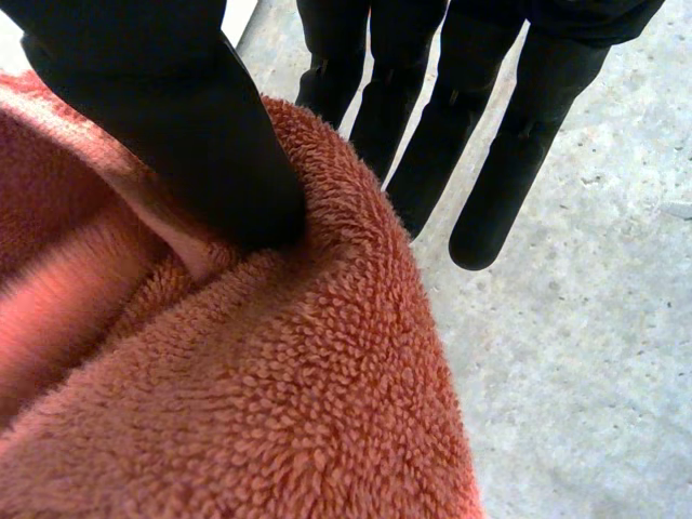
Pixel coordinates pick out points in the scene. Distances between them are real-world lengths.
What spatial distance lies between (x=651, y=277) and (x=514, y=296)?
0.601 ft

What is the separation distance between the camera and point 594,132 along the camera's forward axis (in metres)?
0.64

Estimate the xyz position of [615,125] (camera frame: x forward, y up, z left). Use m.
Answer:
(0.631, 0.195, -0.409)

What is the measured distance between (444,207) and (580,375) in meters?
0.33

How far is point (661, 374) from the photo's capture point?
574 mm

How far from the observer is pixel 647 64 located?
2.052 ft

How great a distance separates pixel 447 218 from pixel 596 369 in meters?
0.31

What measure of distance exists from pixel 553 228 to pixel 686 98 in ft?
0.83

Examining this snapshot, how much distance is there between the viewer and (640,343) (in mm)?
587

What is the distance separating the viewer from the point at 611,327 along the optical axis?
60.3 centimetres

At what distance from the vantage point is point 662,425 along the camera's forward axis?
22.32 inches

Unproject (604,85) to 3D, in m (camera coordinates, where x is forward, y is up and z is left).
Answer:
(0.644, 0.260, -0.401)

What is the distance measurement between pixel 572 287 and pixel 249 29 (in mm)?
830

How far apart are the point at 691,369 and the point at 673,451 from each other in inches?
4.39

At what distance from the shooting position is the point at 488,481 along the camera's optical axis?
0.64 meters

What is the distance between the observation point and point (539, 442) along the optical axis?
0.62 metres

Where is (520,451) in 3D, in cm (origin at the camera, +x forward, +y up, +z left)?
(62.8, -29.0, -26.5)

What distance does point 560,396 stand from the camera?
617 mm
